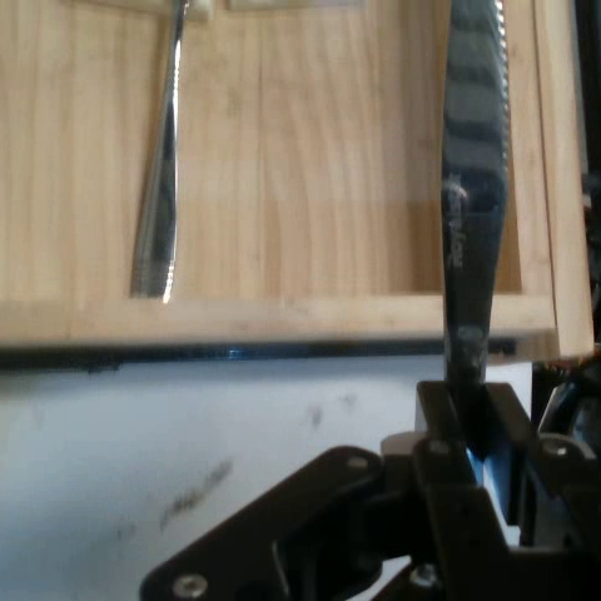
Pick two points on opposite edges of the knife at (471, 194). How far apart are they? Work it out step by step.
Real size ≈ 1.4 cm
Opposite edges: (441, 194), (506, 195)
Apparent size = √((506 − 441)² + (195 − 194)²) = 65 px
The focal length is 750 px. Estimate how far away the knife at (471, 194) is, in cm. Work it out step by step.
Depth = focal length × real size / apparent size = 750 × 1.4 / 65 = 16.2 cm
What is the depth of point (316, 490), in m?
0.126
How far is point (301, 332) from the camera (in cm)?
30.5
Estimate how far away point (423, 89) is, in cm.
43.9
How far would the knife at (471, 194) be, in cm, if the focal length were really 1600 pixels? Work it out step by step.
Depth = focal length × real size / apparent size = 1600 × 1.4 / 65 = 34.5 cm
